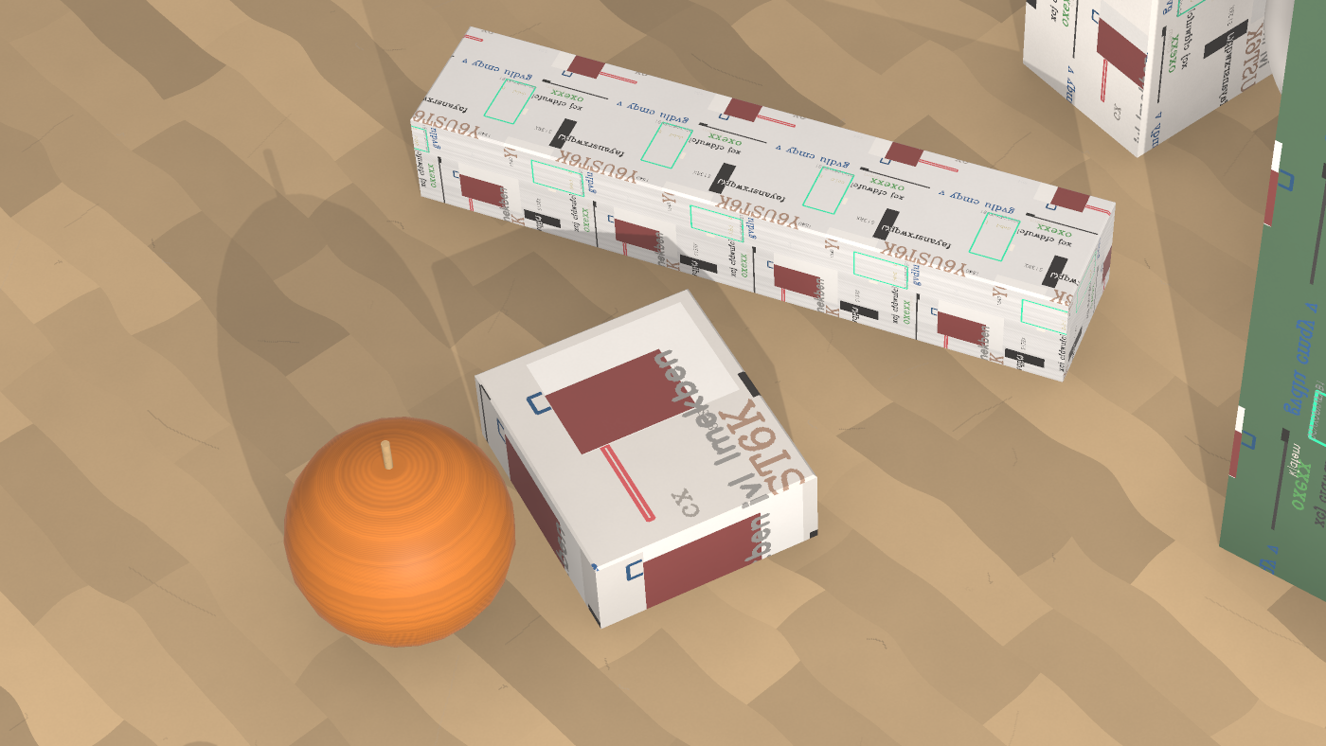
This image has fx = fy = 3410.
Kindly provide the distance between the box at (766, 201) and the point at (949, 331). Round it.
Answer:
The 3D distance between the box at (766, 201) and the point at (949, 331) comes to 0.07m.
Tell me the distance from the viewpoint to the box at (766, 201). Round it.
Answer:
The camera sees the box at (766, 201) at a depth of 1.06m.
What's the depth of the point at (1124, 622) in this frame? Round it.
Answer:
The point at (1124, 622) is at a depth of 0.99m.
